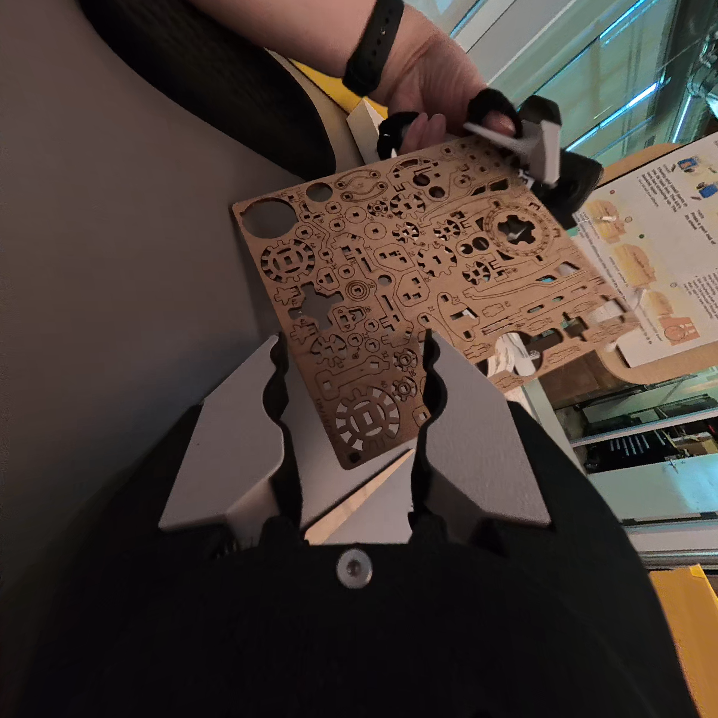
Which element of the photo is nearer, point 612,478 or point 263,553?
point 263,553

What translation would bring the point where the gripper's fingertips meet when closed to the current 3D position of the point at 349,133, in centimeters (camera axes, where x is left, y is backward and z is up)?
(1.2, -24.9, 28.8)

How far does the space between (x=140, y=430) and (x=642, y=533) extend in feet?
14.88

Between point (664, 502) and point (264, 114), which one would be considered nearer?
point (264, 114)

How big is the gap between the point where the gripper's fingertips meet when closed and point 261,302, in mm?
57

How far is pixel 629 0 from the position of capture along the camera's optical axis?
2798mm

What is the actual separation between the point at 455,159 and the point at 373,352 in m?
0.16

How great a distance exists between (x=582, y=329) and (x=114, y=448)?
226mm

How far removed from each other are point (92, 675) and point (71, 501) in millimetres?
64

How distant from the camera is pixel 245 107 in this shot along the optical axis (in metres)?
0.20

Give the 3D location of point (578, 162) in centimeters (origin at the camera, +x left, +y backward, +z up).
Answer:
(-19.1, -26.3, 17.2)

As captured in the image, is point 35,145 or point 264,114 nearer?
point 35,145

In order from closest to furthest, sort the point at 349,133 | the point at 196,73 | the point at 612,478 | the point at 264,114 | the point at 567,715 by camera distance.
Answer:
the point at 567,715, the point at 196,73, the point at 264,114, the point at 349,133, the point at 612,478

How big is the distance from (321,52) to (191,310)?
0.24 metres

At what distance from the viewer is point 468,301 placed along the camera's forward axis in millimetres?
171

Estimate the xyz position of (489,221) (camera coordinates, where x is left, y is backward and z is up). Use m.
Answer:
(-0.084, -0.195, 0.089)

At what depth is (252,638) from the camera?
1.69 inches

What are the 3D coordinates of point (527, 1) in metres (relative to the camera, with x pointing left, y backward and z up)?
(-1.350, -2.415, 2.864)

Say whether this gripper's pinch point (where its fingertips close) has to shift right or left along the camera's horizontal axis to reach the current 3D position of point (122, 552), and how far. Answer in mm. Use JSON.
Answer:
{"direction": "left", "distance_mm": 42}

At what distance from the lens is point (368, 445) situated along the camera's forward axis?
0.14 m

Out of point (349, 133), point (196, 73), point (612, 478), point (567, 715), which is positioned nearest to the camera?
point (567, 715)

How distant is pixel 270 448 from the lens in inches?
3.01

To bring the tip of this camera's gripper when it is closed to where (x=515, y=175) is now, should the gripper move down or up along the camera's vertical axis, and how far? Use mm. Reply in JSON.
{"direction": "up", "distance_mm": 115}

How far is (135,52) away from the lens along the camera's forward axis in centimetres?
16.4

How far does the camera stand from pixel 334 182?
19.6 centimetres

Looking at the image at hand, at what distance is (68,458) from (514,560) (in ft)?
0.39

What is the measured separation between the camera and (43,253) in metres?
0.10
